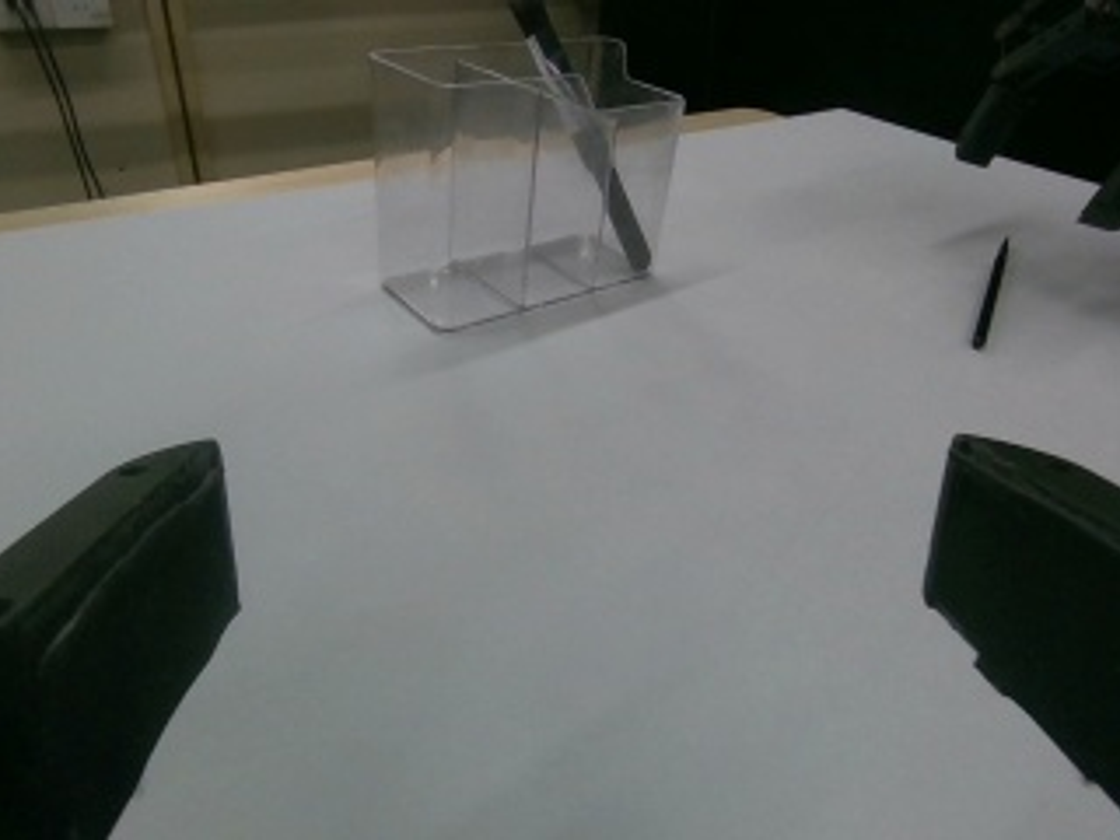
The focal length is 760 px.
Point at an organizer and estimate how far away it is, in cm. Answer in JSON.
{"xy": [523, 141], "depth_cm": 29.2}
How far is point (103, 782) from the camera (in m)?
0.066
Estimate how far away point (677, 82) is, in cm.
152.2
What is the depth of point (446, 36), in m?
1.634
